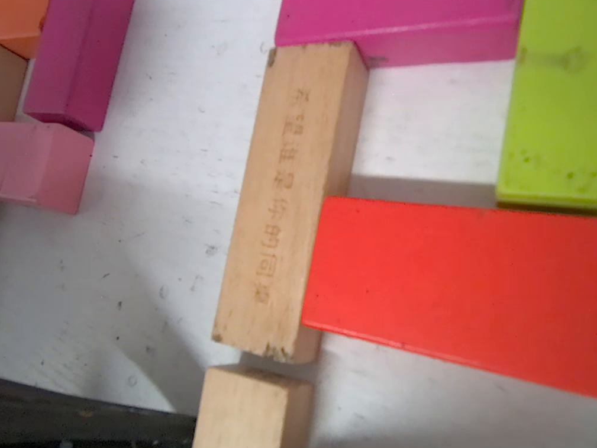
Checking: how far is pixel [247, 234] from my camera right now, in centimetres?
10.6 centimetres
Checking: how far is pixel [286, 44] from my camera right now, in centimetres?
11.4 centimetres
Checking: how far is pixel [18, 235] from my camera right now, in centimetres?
17.5 centimetres
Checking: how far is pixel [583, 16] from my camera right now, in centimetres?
8.1 centimetres
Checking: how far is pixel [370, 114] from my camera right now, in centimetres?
11.3 centimetres
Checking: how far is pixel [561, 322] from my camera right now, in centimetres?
7.0 centimetres
